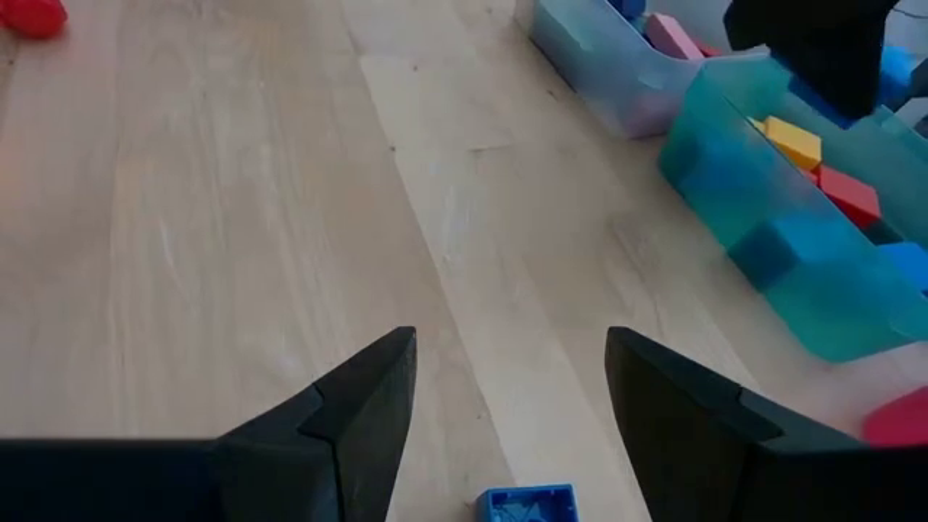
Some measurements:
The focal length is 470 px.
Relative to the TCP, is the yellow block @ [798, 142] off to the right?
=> yes
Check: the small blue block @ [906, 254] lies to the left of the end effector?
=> no
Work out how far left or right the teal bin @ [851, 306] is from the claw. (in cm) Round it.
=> right by 18 centimeters
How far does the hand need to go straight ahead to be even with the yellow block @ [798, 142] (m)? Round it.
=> 0.23 meters
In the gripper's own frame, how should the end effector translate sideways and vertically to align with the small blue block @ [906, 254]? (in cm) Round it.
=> right by 24 centimeters / down by 3 centimeters
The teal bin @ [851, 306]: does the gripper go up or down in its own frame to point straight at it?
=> down
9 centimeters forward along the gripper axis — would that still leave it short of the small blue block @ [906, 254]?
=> yes
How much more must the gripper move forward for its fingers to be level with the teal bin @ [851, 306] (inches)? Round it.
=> 4 inches
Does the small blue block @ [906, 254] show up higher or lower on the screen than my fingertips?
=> higher
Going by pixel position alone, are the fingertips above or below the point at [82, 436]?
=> above
